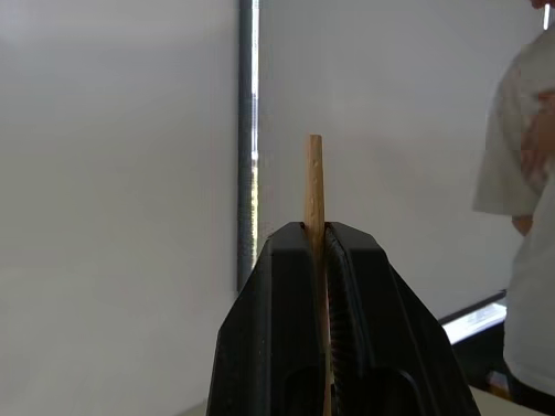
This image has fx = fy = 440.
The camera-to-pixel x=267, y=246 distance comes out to 7.9 centimeters.
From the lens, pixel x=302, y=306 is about 6.5 centimeters away.
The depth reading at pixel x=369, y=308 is 6.6 centimeters.
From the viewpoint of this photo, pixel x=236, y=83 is 80.9 centimeters away.
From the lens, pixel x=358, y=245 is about 7.9 centimeters away.
